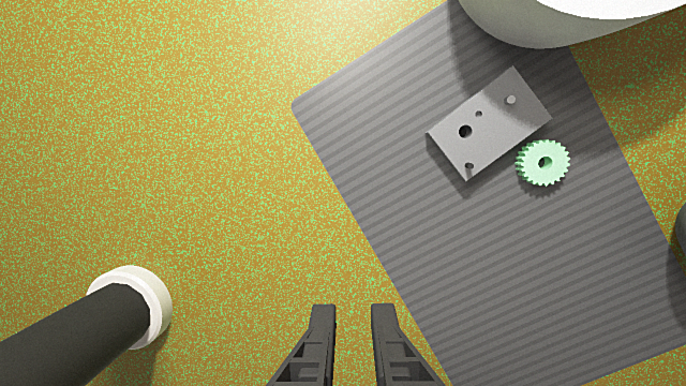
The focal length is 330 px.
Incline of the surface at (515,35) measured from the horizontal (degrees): 83°
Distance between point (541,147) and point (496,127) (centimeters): 4.4 cm
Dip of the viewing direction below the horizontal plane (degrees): 79°
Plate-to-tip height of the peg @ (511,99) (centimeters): 0.8 cm
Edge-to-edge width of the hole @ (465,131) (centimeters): 1.1 cm
